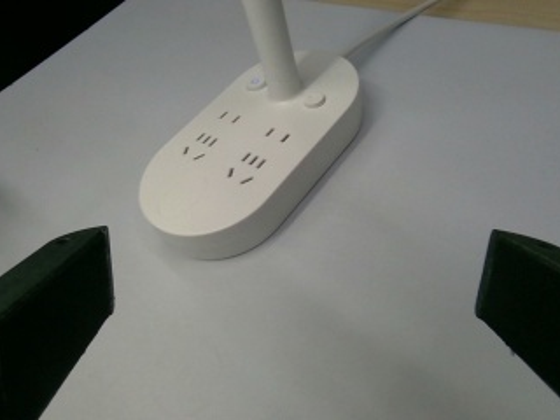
the camera and point <406, 177> less than 50 cm apart?
(1) No
(2) Yes
2
the camera and point <517, 364> less than 30 cm apart?
(1) No
(2) Yes
2
the camera and point <375, 135> less than 60 cm apart?
(1) No
(2) Yes
2
the camera and point <191, 359> less than 8 cm apart?
(1) No
(2) Yes
1
the camera and point <422, 233> less than 16 cm apart?
(1) No
(2) Yes
1
